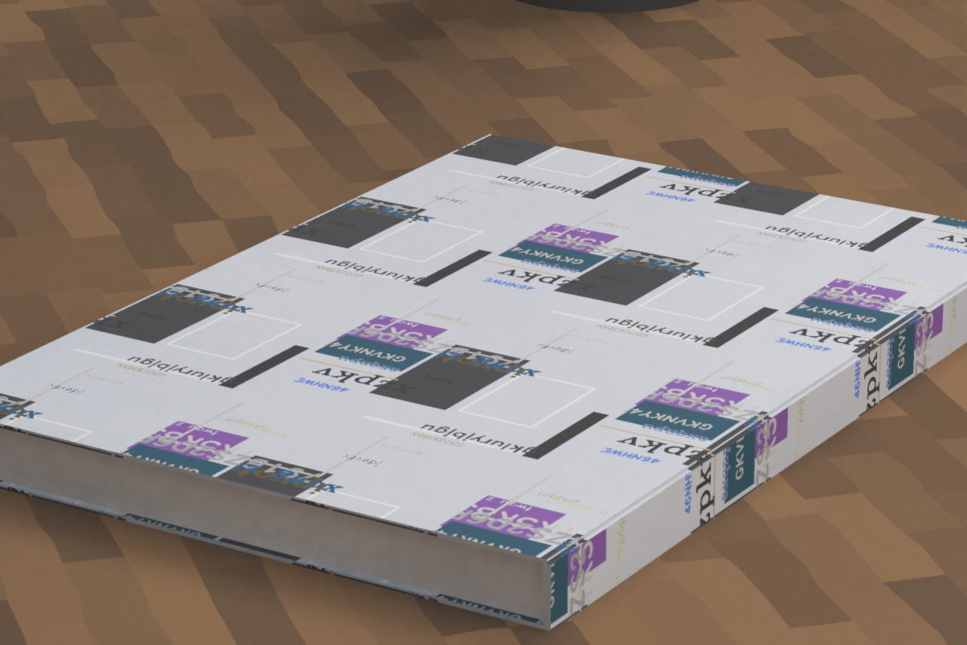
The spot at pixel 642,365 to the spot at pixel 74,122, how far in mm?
About 294mm.
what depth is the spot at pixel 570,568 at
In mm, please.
About 756mm.
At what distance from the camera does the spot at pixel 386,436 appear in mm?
About 812mm.
